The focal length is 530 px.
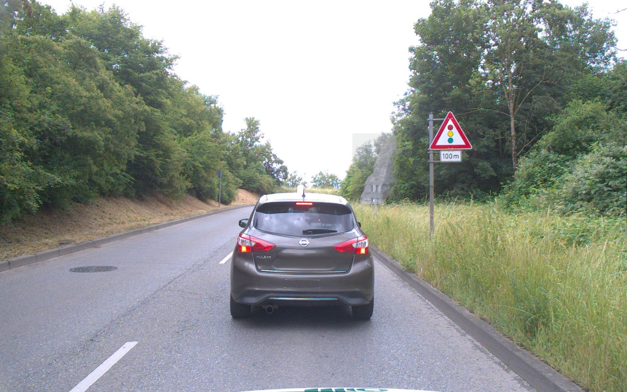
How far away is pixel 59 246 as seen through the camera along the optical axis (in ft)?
40.0

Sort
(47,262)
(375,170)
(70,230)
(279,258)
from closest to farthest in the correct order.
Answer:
(279,258) < (47,262) < (70,230) < (375,170)

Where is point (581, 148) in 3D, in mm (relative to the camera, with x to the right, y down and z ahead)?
(11022, -1782, 22134)

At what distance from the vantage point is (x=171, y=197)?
99.5ft

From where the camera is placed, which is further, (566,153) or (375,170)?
(566,153)

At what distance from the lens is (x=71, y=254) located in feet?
40.1

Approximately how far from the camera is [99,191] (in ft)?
69.8

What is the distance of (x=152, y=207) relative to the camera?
1075 inches

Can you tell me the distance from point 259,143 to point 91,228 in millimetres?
62321

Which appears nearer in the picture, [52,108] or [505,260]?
[505,260]

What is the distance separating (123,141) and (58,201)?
270 centimetres

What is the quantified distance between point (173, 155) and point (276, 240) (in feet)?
77.6

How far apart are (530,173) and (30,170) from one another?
60.2 ft

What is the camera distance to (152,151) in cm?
2518

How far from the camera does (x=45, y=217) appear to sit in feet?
52.8

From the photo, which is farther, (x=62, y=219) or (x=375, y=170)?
(x=375, y=170)

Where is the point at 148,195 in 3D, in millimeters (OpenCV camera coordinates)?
(-9024, 129, 27956)

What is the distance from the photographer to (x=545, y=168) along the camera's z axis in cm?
2203

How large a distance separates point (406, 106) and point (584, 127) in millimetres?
13017

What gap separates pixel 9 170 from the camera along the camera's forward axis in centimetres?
1124

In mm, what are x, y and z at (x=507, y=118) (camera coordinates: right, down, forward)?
(11342, -4237, 31653)

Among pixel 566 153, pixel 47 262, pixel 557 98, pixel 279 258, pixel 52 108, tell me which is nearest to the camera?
pixel 279 258

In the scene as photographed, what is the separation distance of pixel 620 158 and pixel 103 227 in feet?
55.7
